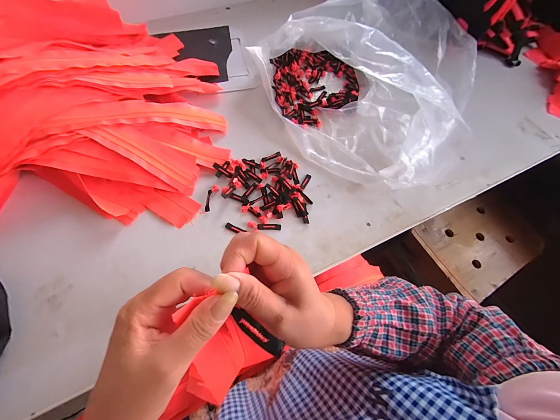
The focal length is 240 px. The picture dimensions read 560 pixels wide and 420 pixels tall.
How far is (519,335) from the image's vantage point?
23.0cm

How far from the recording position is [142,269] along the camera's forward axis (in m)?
0.441

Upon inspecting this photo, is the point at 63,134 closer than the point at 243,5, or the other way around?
the point at 63,134

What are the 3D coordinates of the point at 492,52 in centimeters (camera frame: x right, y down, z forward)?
(71.7, -53.0, 80.9)

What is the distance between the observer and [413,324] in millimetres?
252

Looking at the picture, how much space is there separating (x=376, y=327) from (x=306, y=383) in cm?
13.7

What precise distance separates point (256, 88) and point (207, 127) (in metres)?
0.205

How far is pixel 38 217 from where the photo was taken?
1.550 ft

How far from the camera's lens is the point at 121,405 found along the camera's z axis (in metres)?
0.147

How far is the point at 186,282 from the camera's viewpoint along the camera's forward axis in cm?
17.7

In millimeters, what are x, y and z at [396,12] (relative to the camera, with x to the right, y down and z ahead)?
(314, -533, 647)

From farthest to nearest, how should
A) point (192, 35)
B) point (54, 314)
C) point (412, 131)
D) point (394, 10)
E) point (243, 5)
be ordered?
point (243, 5) → point (192, 35) → point (394, 10) → point (412, 131) → point (54, 314)

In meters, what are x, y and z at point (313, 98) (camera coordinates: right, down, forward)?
(0.091, -0.301, 0.648)

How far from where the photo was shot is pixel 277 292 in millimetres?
190

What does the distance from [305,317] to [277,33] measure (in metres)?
0.687

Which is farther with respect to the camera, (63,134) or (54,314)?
(63,134)

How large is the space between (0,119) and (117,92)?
0.195 metres

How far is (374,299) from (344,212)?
0.270 m

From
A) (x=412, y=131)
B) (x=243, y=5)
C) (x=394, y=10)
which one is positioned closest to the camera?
(x=412, y=131)

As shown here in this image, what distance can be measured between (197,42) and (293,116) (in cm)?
40.2

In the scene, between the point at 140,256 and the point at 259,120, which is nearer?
the point at 140,256

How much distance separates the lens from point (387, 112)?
0.591 m

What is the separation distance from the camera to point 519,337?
229 millimetres
